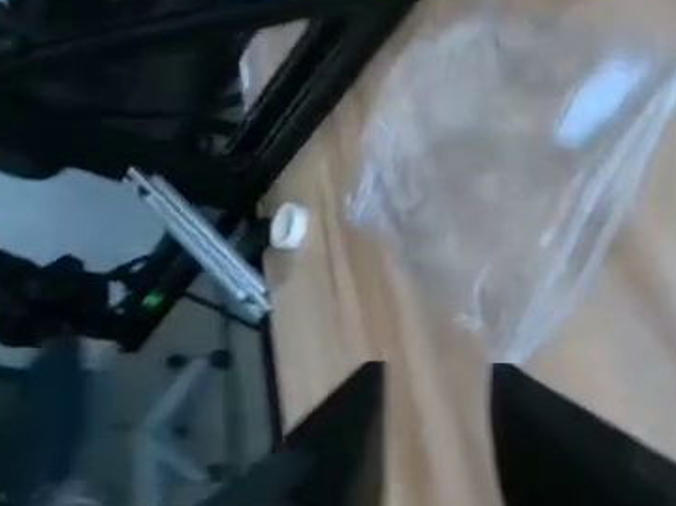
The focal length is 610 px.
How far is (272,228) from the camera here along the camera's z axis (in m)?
0.491

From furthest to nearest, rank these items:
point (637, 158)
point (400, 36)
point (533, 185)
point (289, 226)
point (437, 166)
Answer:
point (289, 226) > point (400, 36) > point (437, 166) > point (533, 185) > point (637, 158)

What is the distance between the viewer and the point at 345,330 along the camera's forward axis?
0.392 meters

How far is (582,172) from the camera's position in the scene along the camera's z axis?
270 mm

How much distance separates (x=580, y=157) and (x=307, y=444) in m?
0.241

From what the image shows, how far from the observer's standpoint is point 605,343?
24.0cm

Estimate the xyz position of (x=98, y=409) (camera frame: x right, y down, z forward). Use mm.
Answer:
(-781, 516, 2038)

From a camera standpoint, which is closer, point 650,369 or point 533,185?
point 650,369

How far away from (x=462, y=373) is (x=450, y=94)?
6.51 inches

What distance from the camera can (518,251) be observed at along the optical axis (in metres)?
0.290

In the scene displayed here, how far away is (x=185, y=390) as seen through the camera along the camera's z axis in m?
2.261

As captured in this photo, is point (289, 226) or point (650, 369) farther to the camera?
point (289, 226)

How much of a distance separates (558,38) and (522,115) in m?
0.041

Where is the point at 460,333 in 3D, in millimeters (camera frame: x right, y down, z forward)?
(63, 42, 308)

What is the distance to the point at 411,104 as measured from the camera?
1.282 feet

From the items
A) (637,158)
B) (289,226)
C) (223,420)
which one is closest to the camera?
(637,158)

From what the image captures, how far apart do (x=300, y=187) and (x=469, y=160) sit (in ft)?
0.603

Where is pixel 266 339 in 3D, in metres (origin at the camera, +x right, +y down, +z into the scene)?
(-0.054, 0.068, 0.476)

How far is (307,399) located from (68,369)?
182.1 centimetres

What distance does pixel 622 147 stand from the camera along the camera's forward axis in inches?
10.07

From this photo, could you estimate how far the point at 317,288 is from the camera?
1.417ft

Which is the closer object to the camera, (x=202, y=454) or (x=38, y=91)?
(x=38, y=91)
